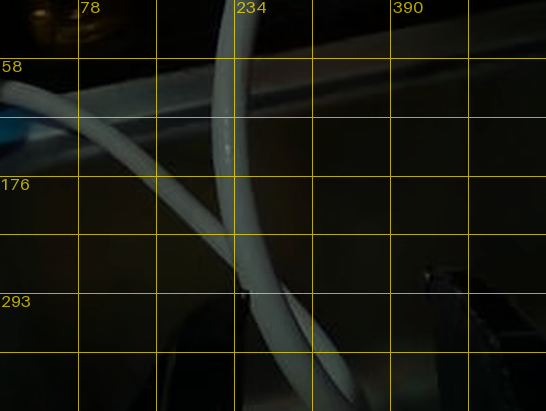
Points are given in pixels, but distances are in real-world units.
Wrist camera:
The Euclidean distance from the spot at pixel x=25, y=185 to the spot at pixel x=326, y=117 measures 137 mm.
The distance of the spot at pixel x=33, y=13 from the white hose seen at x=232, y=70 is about 178 mm.
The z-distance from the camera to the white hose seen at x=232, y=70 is 241 mm.
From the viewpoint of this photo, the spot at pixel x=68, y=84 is 379 mm away.
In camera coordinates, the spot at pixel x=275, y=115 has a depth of 371 mm.
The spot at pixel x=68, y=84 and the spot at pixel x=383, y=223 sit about 165 mm from each other.
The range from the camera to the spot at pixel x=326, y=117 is 374 mm.
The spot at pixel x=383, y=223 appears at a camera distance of 404 mm.
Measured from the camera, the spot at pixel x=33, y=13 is 379 mm away.
